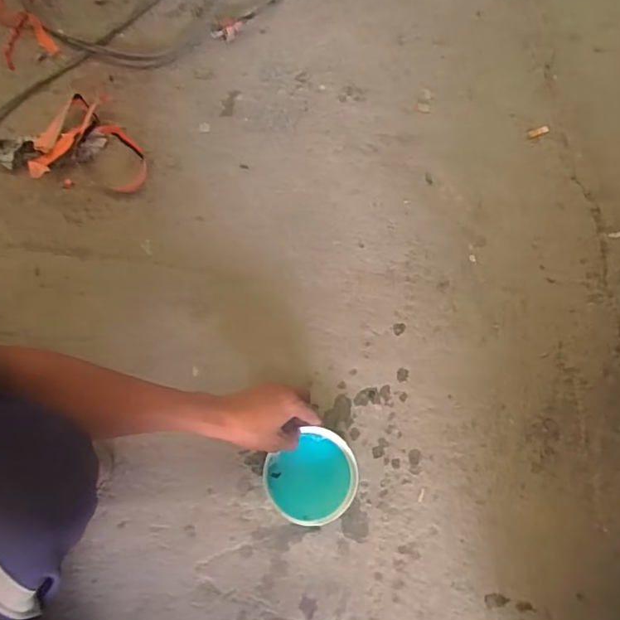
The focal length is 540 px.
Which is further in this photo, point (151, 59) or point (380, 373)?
point (151, 59)

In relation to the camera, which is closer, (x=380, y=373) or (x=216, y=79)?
(x=380, y=373)

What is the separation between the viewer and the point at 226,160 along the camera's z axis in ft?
2.84

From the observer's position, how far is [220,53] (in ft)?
3.05

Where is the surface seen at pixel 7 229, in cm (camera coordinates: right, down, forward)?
(-43.7, -11.6, 78.0)

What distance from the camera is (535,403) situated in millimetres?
785

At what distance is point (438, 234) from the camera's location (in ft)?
2.82

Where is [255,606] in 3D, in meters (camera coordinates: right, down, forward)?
(-0.068, 0.369, 0.670)

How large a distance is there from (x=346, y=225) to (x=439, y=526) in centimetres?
45.7

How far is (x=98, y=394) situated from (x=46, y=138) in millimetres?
462

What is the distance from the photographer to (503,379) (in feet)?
2.60

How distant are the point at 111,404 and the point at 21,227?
0.38 metres

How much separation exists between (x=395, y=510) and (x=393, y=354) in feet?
0.70

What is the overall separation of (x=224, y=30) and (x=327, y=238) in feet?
1.36

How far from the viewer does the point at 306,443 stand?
0.72m

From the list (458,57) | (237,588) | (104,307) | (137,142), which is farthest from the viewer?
(458,57)

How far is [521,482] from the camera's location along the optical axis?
2.457 feet

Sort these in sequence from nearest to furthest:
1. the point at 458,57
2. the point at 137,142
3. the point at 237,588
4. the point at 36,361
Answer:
the point at 36,361 < the point at 237,588 < the point at 137,142 < the point at 458,57

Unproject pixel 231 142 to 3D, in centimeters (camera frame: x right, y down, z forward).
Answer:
(-12.7, -27.2, 87.6)

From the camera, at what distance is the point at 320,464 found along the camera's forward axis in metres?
0.72

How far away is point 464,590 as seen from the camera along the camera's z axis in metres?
0.70

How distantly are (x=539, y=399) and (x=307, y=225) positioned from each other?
0.43 metres

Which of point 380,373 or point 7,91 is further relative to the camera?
point 7,91
